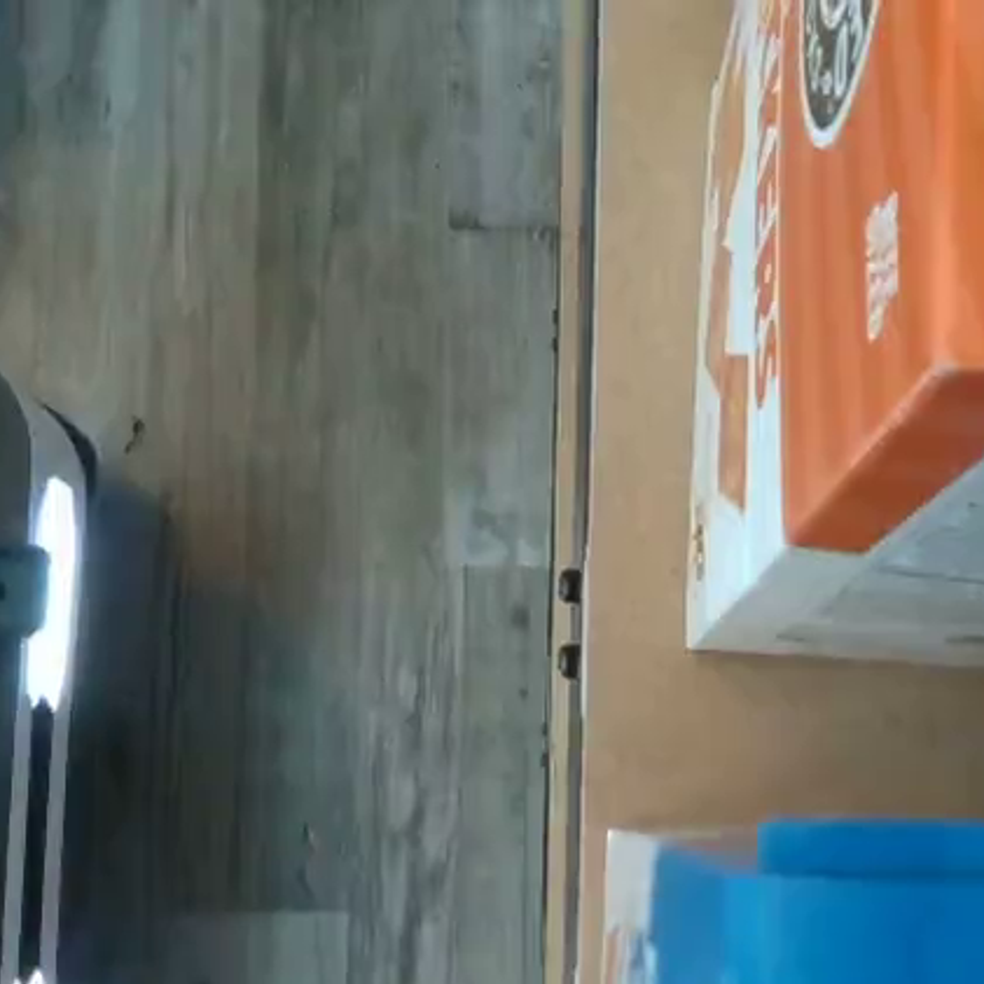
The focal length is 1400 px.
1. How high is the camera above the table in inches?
About 12.7 inches.
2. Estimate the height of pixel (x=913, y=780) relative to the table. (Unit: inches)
About 0.0 inches.
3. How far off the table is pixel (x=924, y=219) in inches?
About 8.0 inches.
